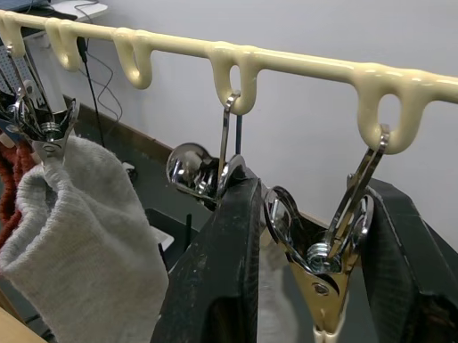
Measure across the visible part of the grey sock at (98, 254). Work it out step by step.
True span: about 6.7 cm
Edge pixels: (34, 307), (146, 217)
Span in the image = sqrt((146 - 34)^2 + (307 - 217)^2) = 144 px
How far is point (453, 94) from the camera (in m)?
0.071
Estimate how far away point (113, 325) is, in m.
0.165
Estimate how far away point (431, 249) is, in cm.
6.7
